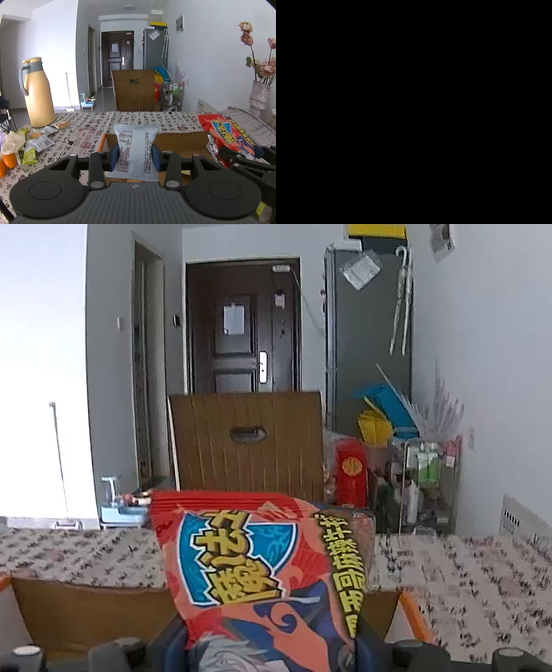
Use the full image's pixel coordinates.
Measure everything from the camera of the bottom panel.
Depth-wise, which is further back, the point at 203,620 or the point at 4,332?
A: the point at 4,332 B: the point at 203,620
A: the point at 4,332
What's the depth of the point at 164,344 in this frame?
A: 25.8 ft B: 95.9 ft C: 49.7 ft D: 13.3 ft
D: 13.3 ft
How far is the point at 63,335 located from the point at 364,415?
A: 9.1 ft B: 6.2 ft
B: 6.2 ft
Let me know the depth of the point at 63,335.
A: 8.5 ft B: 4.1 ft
A: 8.5 ft
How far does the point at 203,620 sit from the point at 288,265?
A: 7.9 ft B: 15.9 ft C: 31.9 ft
B: 15.9 ft
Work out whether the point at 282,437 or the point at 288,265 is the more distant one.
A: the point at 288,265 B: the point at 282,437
A: the point at 288,265
